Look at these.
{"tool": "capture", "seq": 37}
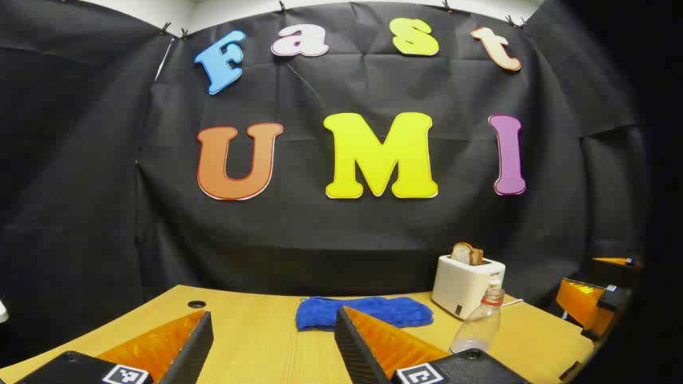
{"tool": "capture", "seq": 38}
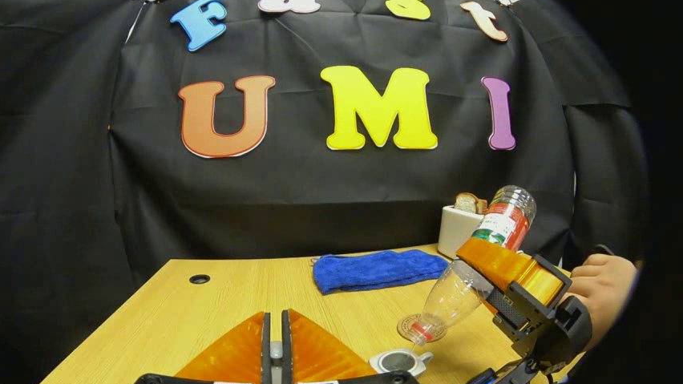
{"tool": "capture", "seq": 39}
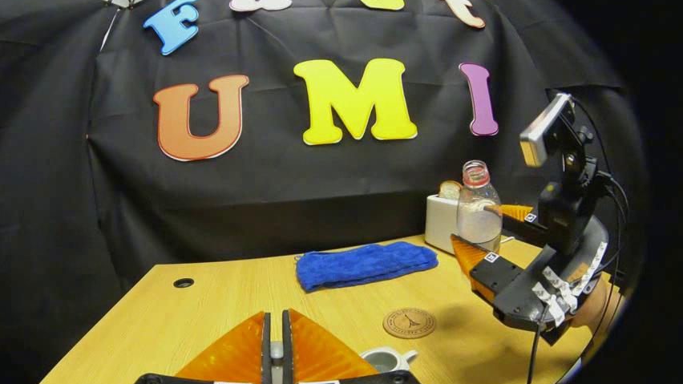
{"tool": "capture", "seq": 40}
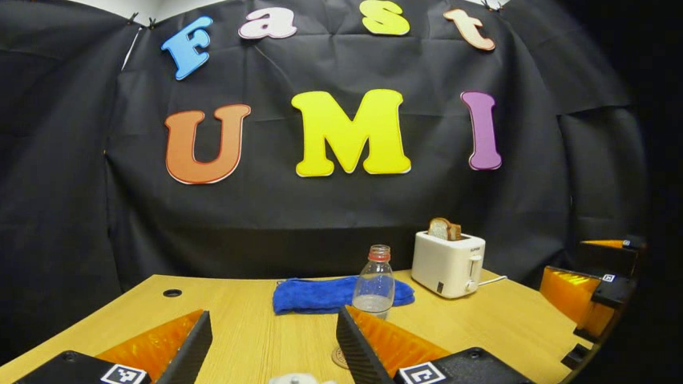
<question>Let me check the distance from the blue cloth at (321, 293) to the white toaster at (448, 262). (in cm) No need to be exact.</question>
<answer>About 32 cm apart.</answer>
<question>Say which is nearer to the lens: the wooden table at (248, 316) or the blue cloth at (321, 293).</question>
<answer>The wooden table is nearer.</answer>
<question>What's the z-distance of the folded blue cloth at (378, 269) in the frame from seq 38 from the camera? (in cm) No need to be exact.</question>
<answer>The camera is 58 cm from the folded blue cloth at (378, 269) in the frame from seq 38.</answer>
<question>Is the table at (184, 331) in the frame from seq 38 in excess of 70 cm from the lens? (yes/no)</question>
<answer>No</answer>
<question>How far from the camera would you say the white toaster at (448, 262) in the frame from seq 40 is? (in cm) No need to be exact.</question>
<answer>57 cm, roughly.</answer>
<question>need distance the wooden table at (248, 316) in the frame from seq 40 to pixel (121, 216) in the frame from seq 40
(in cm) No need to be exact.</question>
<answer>I get 62 cm.</answer>
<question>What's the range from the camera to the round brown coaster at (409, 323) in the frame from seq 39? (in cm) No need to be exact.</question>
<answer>38 cm.</answer>
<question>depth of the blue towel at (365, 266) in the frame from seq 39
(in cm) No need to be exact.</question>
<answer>The camera is 56 cm from the blue towel at (365, 266) in the frame from seq 39.</answer>
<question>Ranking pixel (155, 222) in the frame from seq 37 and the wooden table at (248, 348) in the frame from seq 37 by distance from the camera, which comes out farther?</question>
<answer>I think pixel (155, 222) in the frame from seq 37.</answer>
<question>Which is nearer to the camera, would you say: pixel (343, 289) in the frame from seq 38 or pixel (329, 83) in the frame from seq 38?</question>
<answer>The nearer one is pixel (343, 289) in the frame from seq 38.</answer>
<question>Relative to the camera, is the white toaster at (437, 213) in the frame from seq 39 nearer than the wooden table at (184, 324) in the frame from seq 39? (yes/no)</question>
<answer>No</answer>
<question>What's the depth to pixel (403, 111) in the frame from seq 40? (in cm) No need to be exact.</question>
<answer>It's 76 cm away.</answer>
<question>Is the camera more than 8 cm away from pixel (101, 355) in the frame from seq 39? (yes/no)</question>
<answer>Yes</answer>
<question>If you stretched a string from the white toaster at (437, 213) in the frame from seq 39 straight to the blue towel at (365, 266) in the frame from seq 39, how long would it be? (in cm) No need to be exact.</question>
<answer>Close to 29 cm.</answer>
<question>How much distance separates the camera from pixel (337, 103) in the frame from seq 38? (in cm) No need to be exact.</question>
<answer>Roughly 72 cm.</answer>
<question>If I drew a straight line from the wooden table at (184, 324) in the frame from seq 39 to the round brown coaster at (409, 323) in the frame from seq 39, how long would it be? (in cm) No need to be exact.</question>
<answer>About 39 cm, straight-line.</answer>
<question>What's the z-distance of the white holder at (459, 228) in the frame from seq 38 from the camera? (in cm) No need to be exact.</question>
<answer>Roughly 67 cm from the viewpoint.</answer>
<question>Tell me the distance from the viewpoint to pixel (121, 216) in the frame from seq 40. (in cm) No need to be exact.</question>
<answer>That's 64 cm.</answer>
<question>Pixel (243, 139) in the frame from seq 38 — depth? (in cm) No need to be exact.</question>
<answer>Its depth is about 68 cm.</answer>
